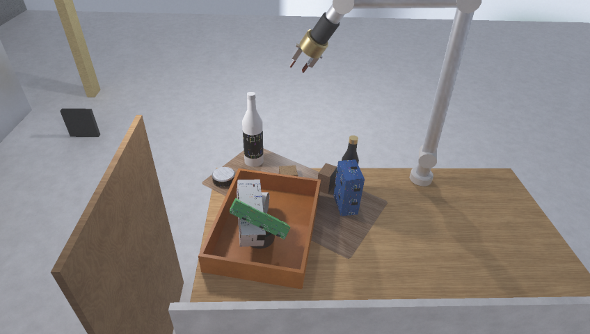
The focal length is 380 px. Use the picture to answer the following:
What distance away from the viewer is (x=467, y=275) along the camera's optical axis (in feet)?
3.77

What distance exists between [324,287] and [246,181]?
0.40 m

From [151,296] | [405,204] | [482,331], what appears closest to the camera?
[482,331]

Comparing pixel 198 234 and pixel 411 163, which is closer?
pixel 198 234

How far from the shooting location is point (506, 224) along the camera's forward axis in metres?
1.32

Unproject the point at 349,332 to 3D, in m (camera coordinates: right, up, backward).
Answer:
(0.138, -0.419, -0.972)

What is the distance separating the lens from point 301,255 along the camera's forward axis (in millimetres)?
1182

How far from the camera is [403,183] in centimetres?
147.0

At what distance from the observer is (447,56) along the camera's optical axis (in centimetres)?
117.1

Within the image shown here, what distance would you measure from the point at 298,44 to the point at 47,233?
188.0cm

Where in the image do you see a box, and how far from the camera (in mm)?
(348, 187), 1242 mm

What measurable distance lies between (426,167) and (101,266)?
1.10 meters

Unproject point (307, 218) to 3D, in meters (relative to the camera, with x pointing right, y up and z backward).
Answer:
(0.041, -0.176, -1.304)

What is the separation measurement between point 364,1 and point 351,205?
25.06 inches

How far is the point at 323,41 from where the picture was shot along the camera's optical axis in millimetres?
1229

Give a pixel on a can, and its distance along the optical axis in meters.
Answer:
(223, 177), 1.409 meters

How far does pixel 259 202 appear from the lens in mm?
1168

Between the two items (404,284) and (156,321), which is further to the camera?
(156,321)

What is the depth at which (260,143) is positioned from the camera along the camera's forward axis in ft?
4.81
